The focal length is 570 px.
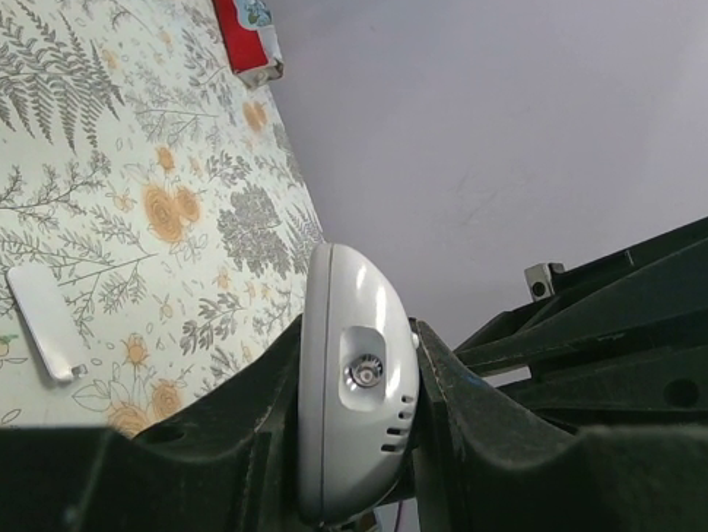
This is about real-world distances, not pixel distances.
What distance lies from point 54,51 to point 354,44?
0.50 m

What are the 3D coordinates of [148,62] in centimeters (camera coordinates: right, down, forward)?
(-17.1, -16.9, 47.7)

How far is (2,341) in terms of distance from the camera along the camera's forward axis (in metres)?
0.26

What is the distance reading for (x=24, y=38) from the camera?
1.116 ft

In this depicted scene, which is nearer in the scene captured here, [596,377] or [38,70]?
[596,377]

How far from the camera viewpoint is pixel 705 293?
0.535 ft

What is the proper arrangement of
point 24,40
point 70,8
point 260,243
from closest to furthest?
point 24,40
point 70,8
point 260,243

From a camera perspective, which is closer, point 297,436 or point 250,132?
point 297,436

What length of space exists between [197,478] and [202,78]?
0.58m

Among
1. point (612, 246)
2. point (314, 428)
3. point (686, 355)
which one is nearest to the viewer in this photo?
point (314, 428)

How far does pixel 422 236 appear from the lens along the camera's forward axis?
2.627 feet

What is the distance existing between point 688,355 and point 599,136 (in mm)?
637

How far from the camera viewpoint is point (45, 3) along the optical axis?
1.219ft

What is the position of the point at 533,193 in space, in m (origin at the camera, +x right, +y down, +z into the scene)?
(0.240, -0.097, 0.757)

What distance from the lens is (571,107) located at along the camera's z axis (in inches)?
28.77

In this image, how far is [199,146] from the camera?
1.686ft

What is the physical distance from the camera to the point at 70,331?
0.968ft

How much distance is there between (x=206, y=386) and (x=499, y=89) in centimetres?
55.8

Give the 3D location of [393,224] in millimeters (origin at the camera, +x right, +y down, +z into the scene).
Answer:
(56, -59, 808)

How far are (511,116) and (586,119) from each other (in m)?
0.10

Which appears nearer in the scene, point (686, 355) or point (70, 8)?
point (686, 355)

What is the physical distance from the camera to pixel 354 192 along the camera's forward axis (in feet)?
2.68

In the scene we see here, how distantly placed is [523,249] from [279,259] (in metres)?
0.35
